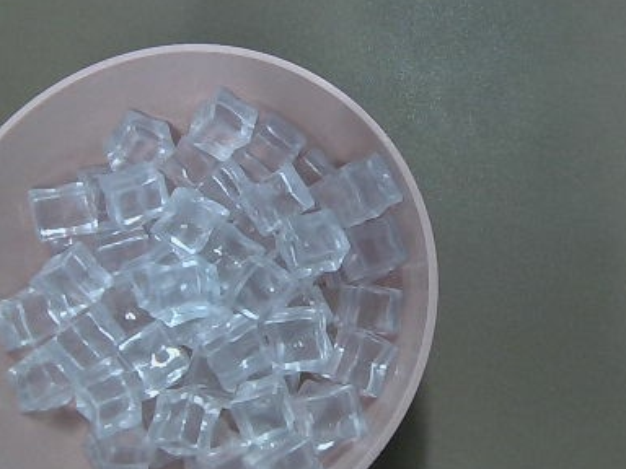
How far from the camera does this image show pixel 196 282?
1.052ft

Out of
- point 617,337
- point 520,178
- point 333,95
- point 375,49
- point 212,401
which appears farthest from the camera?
point 375,49

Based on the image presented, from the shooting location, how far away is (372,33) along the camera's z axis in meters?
0.41

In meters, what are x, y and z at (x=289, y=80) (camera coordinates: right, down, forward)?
(-0.010, -0.064, 0.317)

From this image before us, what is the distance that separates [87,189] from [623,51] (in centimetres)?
28.3

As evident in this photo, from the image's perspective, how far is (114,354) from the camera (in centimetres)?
33.4

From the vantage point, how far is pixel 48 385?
1.096ft

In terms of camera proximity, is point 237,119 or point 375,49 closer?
point 237,119

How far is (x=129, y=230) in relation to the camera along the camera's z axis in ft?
1.14

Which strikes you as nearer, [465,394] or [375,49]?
[465,394]

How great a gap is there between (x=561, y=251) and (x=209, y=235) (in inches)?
6.95

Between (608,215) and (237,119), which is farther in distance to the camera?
(608,215)

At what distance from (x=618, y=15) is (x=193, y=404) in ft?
0.98

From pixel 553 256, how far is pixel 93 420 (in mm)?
229

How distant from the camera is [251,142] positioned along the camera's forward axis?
0.35m

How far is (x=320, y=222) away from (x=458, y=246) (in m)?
0.09

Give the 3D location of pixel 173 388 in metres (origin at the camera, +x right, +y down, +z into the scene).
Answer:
(-0.060, 0.066, 0.333)

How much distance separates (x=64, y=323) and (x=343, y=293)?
0.12m

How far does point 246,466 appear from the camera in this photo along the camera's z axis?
311mm

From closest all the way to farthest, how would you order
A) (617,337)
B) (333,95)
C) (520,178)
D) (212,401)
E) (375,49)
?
(333,95), (212,401), (617,337), (520,178), (375,49)

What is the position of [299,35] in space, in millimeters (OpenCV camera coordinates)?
(-7, -111, 421)

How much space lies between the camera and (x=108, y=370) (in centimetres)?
33.3

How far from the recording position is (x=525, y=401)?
0.36m
